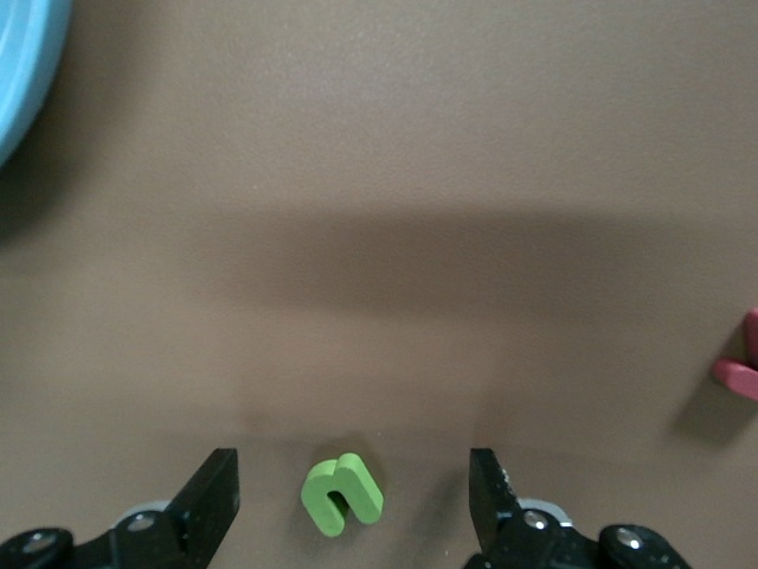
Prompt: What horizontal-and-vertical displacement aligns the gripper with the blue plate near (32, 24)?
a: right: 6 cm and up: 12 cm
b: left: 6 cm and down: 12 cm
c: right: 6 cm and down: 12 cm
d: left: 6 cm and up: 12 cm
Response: d

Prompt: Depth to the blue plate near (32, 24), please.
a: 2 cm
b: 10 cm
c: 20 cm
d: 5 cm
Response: b

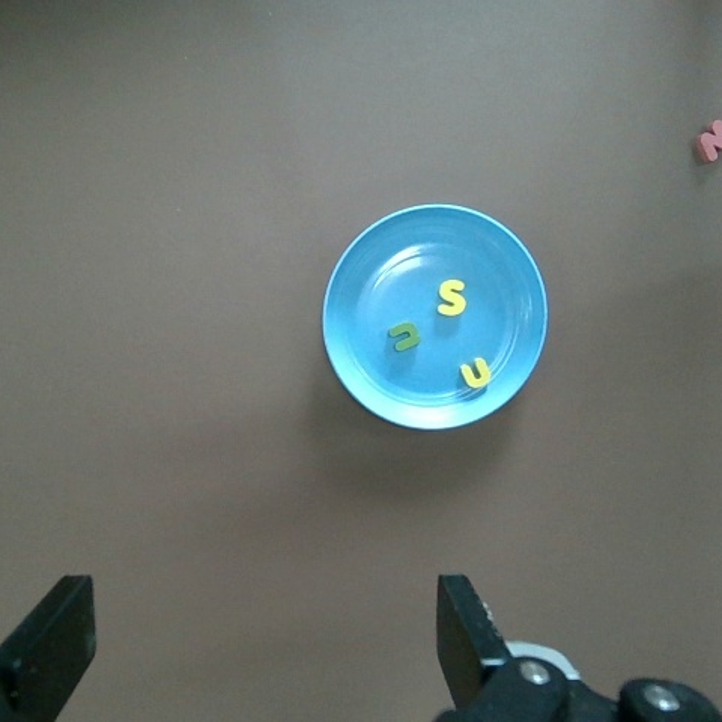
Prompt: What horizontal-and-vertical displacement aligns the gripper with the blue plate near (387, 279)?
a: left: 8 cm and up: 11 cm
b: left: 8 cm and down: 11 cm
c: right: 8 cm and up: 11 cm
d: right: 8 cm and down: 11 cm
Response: c

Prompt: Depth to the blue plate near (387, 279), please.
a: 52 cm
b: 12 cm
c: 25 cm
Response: a

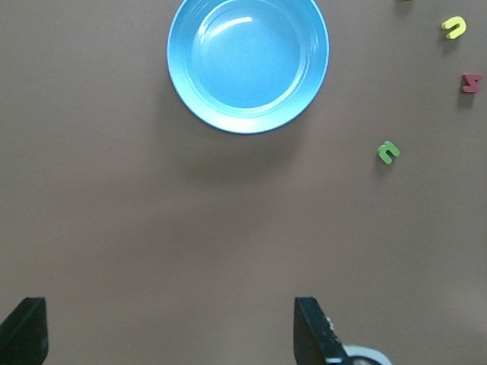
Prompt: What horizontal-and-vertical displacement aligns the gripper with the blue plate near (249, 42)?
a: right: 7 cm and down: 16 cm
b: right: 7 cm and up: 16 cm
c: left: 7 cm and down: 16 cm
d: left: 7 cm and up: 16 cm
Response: b

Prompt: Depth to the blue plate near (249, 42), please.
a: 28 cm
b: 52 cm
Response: b

